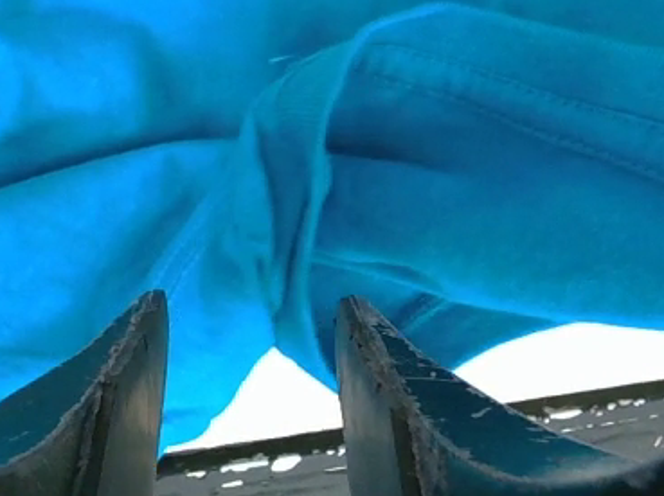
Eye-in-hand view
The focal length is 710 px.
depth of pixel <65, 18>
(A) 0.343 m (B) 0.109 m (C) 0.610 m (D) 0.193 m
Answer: (D)
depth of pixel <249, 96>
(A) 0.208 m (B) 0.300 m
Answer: (A)
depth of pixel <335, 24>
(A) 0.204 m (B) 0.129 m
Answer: (A)
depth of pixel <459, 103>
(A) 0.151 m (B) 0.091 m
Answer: (A)
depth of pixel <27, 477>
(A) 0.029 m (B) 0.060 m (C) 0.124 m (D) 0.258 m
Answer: (B)
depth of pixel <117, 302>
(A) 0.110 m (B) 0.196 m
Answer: (B)
